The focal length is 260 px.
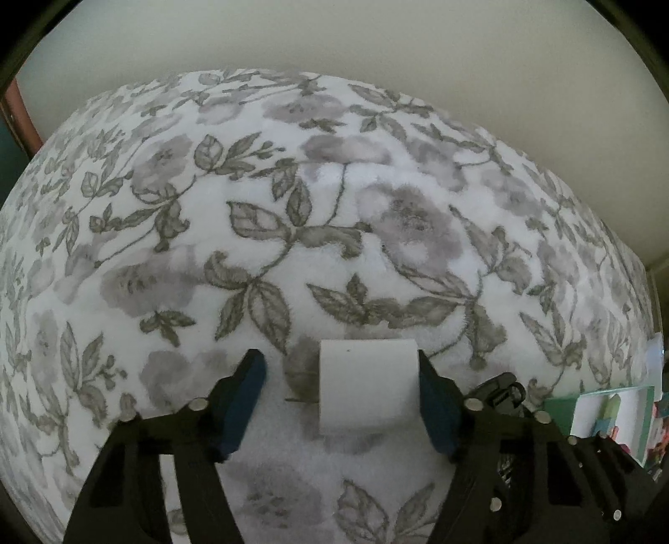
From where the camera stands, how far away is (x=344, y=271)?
0.141m

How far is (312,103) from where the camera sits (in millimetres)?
201

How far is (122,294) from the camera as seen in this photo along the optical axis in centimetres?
12.2

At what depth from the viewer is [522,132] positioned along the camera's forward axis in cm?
22.4

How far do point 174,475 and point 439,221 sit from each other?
0.746ft

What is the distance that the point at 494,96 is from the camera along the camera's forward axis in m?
0.202

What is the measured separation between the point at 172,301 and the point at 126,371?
5.4cm

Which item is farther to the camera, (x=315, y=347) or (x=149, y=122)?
(x=149, y=122)

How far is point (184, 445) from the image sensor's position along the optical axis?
0.055 m

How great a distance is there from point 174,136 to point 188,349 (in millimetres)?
200

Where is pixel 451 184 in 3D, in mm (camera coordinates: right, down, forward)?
(94, -82, 177)

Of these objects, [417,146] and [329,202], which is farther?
[417,146]

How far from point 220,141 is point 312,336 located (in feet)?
0.574

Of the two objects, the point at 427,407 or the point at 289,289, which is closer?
the point at 427,407

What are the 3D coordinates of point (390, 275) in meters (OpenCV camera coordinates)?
(0.032, -0.007, 0.142)

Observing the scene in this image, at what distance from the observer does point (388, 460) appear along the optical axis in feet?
0.358

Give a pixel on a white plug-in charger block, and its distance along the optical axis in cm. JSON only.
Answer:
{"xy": [368, 385], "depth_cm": 9.9}

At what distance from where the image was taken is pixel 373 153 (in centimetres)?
18.0

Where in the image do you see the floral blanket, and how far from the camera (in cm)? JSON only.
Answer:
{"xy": [292, 209], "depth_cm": 15.3}
